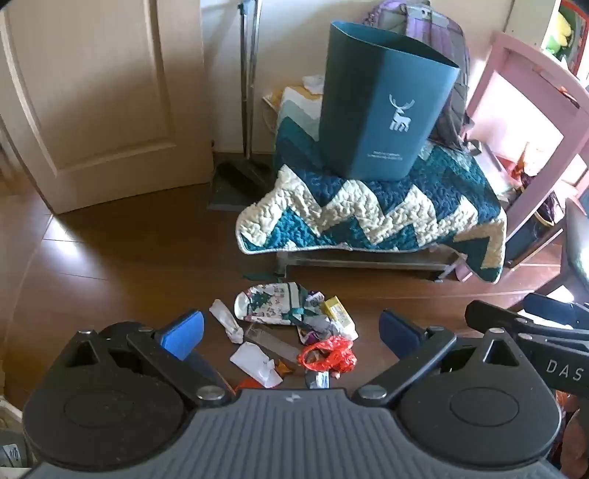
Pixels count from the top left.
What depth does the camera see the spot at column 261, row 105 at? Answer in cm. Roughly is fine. 86 cm.
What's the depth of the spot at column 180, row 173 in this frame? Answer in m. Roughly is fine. 0.96 m.
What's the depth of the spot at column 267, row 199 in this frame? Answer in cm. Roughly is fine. 54 cm.
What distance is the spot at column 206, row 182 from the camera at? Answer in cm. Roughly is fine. 103 cm.
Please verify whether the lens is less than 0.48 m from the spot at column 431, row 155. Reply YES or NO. NO.
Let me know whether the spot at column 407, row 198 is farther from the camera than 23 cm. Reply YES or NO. YES.
